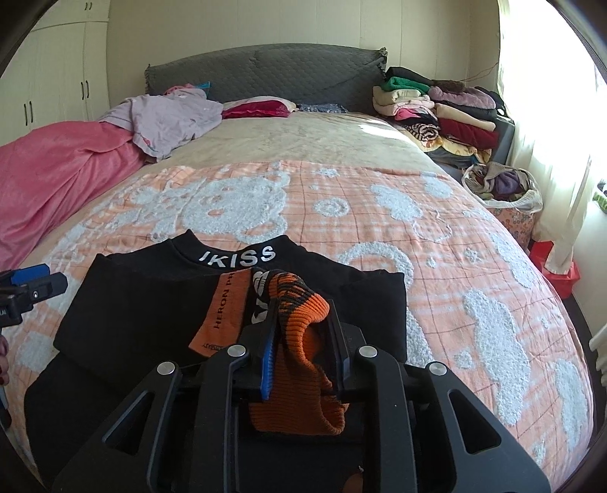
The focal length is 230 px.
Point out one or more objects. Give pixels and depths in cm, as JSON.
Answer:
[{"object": "grey headboard", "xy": [266, 72], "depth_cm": 147.2}, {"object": "orange cuff", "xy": [300, 330], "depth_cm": 9.0}, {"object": "sweater", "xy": [152, 303], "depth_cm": 20.0}]

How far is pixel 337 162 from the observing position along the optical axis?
0.59 meters

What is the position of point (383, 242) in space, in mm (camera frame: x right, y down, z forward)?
(116, -8, 316)

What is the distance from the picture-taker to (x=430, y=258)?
0.29 metres

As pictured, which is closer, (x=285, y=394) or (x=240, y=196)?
(x=285, y=394)

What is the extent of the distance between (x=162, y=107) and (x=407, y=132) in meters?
1.36

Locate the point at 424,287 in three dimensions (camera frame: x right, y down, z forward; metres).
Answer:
(0.147, 0.047, 0.249)

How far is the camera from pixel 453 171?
1245 millimetres

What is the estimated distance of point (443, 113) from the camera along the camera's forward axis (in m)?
1.13

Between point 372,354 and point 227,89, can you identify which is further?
point 227,89

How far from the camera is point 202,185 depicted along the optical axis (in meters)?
0.45

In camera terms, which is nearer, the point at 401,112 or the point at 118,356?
the point at 118,356

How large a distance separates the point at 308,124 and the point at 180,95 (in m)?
0.90

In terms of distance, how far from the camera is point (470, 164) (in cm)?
120.7

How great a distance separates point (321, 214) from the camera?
0.37 m

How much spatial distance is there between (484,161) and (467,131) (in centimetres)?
25.6

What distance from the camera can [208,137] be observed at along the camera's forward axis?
877 mm

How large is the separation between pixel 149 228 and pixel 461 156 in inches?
66.43
